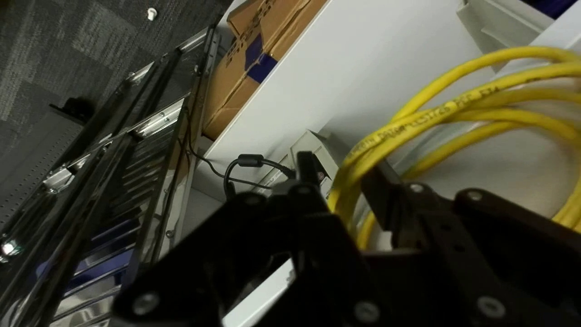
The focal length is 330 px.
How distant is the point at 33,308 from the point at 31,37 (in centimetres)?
124.2

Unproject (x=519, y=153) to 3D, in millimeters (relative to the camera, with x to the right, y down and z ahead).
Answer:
(124, -4, 182)

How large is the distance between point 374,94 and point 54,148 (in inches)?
50.73

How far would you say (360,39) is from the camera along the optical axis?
1.536 feet

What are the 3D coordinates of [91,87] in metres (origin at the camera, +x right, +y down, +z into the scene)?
(-0.816, -0.291, 1.335)

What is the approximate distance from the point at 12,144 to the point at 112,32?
0.68 metres

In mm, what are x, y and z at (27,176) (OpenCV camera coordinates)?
(-930, 60, 1158)

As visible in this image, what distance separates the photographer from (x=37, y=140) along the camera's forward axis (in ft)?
4.20

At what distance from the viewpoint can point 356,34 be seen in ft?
1.52

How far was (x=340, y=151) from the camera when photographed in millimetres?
526

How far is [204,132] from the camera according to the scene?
0.62 metres

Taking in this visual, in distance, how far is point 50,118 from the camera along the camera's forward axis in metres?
1.37

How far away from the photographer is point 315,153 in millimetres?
476

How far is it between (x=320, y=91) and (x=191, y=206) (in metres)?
0.26

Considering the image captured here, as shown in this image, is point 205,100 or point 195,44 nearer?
point 205,100

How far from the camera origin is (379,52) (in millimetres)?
481

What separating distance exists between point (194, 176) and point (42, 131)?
45.56 inches

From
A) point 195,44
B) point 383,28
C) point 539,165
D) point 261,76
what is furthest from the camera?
point 195,44

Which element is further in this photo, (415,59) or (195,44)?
(195,44)

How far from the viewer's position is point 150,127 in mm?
667

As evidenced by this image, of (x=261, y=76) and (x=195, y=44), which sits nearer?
(x=261, y=76)

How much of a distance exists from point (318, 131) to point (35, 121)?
55.21 inches

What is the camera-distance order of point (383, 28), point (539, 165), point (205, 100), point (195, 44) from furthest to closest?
1. point (195, 44)
2. point (205, 100)
3. point (383, 28)
4. point (539, 165)
